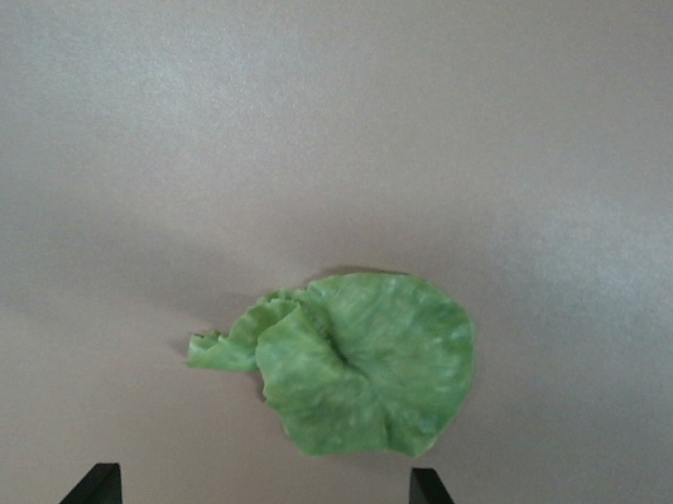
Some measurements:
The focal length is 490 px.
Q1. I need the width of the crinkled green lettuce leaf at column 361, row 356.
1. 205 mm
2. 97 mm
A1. 2

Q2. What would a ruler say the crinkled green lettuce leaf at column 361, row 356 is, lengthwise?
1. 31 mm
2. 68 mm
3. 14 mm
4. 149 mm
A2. 4

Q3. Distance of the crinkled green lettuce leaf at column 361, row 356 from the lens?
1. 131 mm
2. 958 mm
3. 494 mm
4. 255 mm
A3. 4

